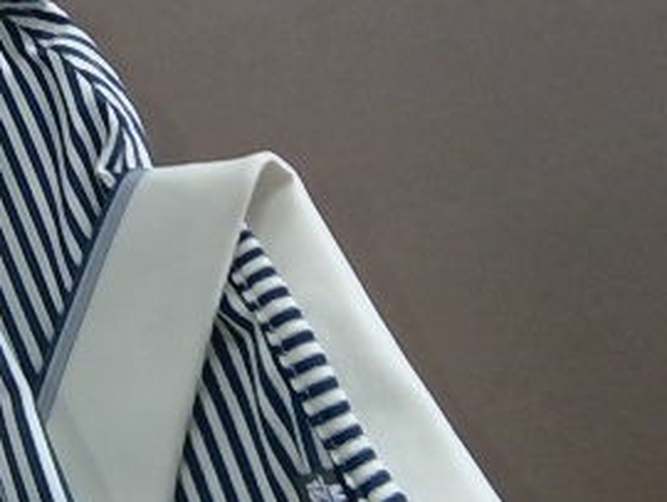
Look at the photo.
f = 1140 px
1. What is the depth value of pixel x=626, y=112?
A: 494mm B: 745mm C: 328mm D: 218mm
C
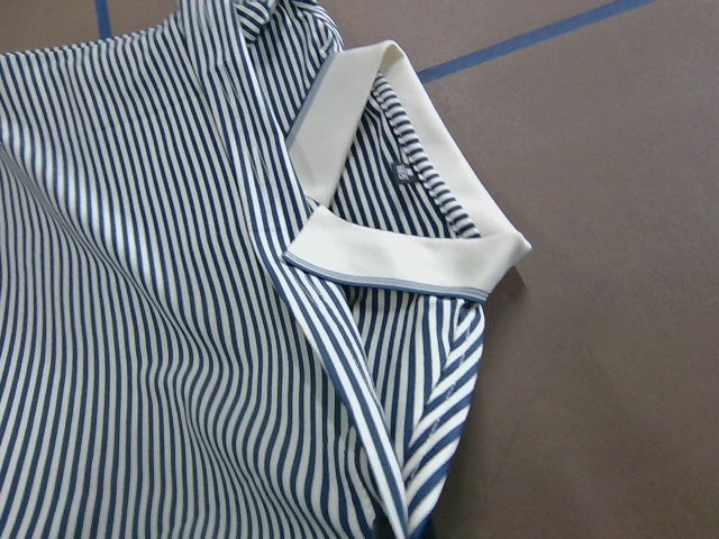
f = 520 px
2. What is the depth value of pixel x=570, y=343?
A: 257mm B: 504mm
A
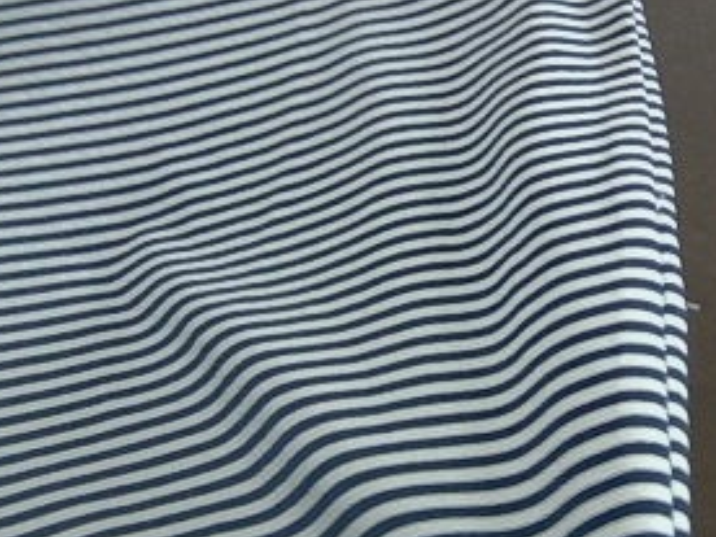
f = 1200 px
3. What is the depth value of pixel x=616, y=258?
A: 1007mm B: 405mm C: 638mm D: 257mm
D
